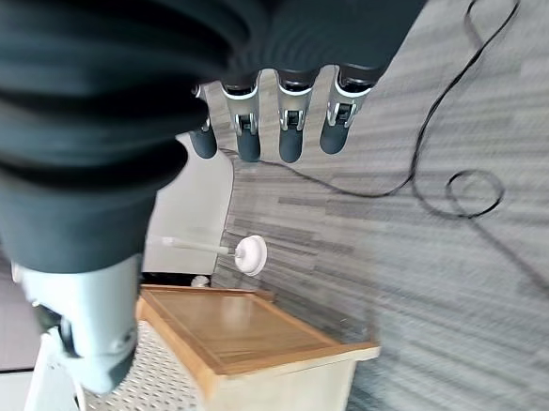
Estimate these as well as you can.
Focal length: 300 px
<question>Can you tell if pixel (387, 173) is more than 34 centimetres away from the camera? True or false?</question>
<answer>True.</answer>
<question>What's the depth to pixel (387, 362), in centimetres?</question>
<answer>Approx. 57.9 centimetres.</answer>
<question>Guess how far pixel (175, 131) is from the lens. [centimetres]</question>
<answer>Approx. 6.4 centimetres.</answer>
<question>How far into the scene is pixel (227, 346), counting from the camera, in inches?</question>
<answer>Approx. 17.3 inches.</answer>
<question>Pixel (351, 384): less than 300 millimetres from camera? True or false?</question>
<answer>False.</answer>
